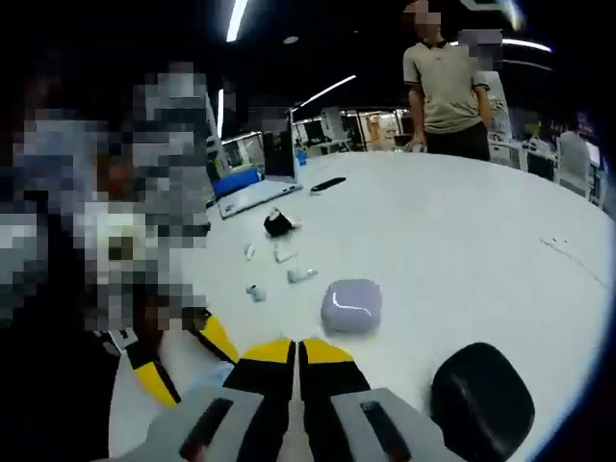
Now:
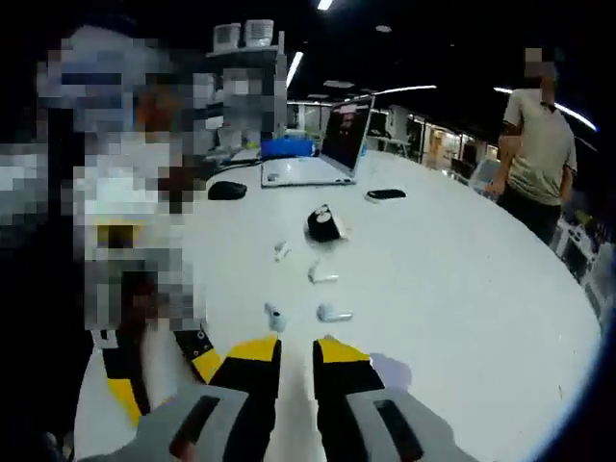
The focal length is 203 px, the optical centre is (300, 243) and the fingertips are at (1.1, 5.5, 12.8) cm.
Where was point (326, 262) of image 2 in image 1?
[286, 248]
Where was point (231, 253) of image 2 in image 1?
[211, 269]
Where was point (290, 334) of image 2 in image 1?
[271, 302]
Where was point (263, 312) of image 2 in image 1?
[246, 293]
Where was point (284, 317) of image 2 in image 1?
[262, 289]
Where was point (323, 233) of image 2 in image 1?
[278, 229]
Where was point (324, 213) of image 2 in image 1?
[274, 212]
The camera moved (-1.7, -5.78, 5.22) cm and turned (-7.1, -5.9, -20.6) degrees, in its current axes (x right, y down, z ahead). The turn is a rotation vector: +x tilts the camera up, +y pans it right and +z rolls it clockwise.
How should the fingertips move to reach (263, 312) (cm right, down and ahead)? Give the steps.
In image 1: (246, 293)
Lens distortion: small
With the camera's turn undone = (246, 293) rotated by (7.1, 5.9, 20.6) degrees = (259, 249)
Shift in y = 249 − 312 = -63 px
Pixels from centre = 249 − 243 = 6 px
Depth = (focal length × move down − pixels from centre × move ahead) / shift = (203 × (-5.78) − 6 × 5.22) / (-63) = (-1173.34 − 31.32) / (-63) = -1204.66 / (-63) = 19.1 cm
Right of the camera ≈ -3.7 cm
Down from the camera ≈ 6.8 cm
Offset = (right, down, depth) − fingertips = (-3.7, 6.8, 19.1) − (1.1, 5.5, 12.8) = (-4.8, 1.3, 6.3) cm
Would the fingertips close on that exact spot? no
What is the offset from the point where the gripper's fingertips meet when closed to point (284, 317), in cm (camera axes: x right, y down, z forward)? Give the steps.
In image 1: (262, 289)
Lens distortion: small
With the camera's turn undone = (262, 289) rotated by (7.1, 5.9, 20.6) degrees = (274, 251)
Shift in y = 251 − 317 = -66 px
Pixels from centre = 251 − 243 = 8 px
Depth = (focal length × move down − pixels from centre × move ahead) / shift = (203 × (-5.78) − 8 × 5.22) / (-66) = (-1173.34 − 41.76) / (-66) = -1215.1 / (-66) = 18.4 cm
Right of the camera ≈ -1.5 cm
Down from the camera ≈ 7.0 cm
Offset = (right, down, depth) − fingertips = (-1.5, 7.0, 18.4) − (1.1, 5.5, 12.8) = (-2.6, 1.5, 5.6) cm
Would the fingertips close on that exact spot? no
